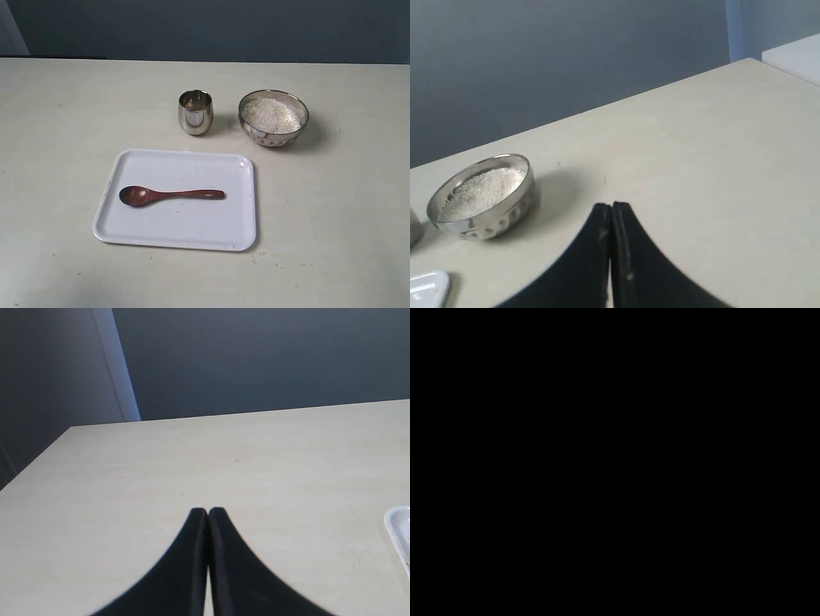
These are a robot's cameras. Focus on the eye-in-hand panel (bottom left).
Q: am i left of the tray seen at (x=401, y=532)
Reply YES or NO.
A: YES.
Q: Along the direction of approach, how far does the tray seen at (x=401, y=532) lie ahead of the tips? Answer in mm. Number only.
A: 198
